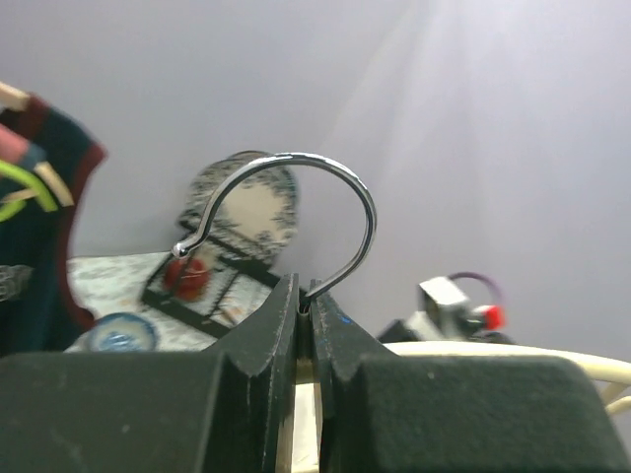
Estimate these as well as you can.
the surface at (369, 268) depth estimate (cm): 100.9
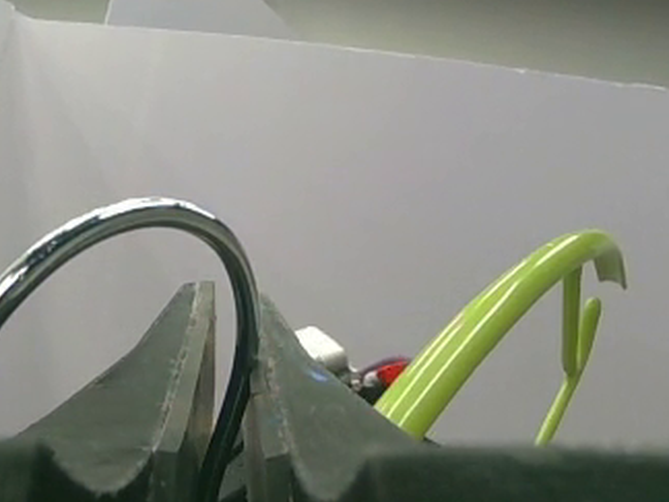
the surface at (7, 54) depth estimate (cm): 100.9
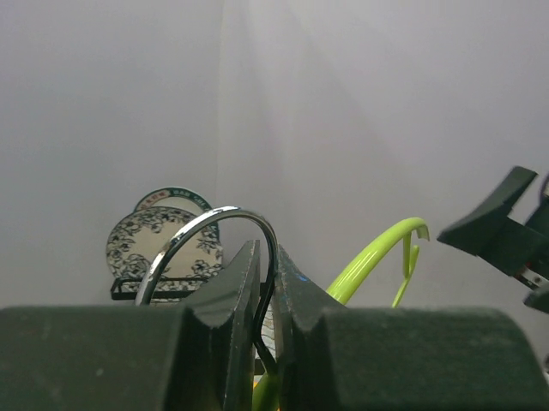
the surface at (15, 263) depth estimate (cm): 64.9
